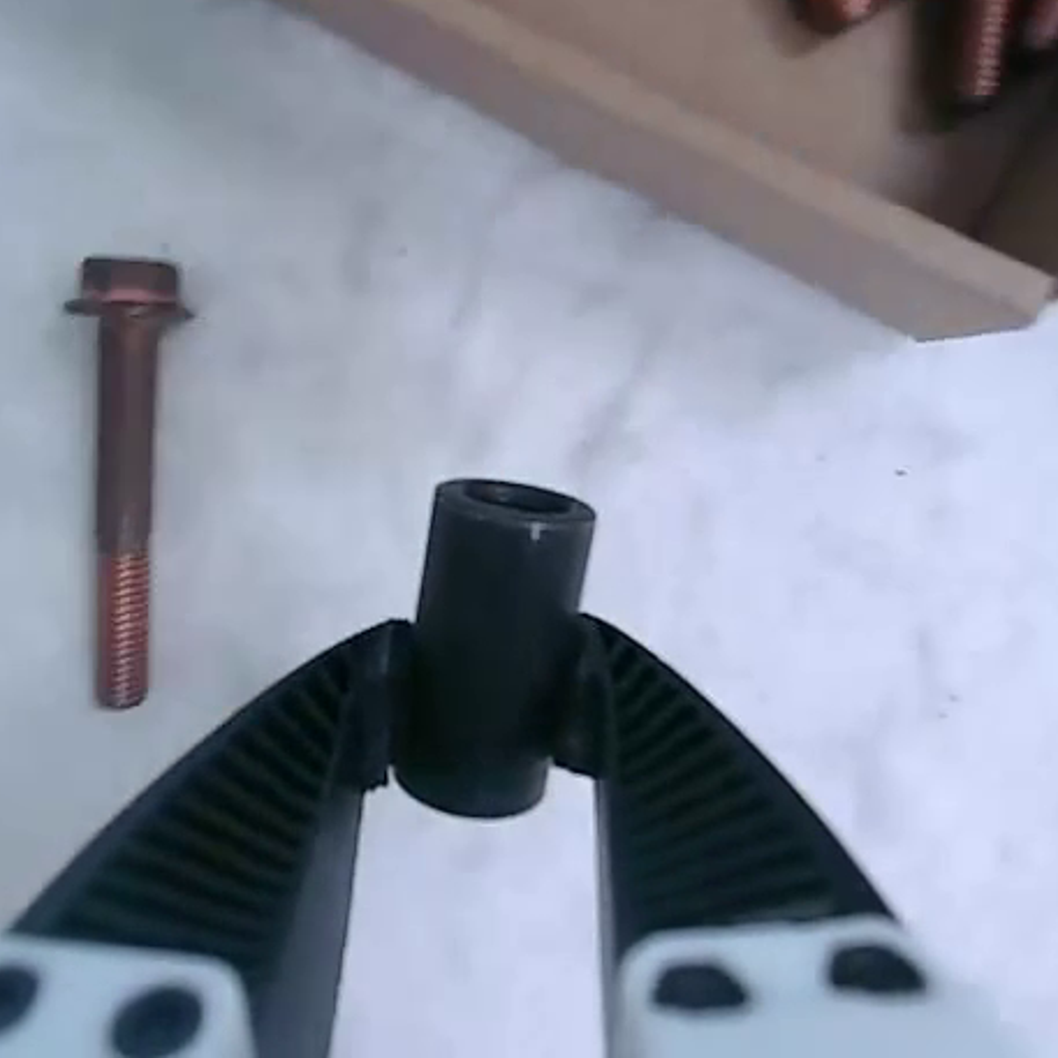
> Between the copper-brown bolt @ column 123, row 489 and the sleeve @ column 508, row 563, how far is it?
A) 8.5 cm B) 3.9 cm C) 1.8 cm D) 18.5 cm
A
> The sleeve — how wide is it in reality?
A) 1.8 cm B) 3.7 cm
A
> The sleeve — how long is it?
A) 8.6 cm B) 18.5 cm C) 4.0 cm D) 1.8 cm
C
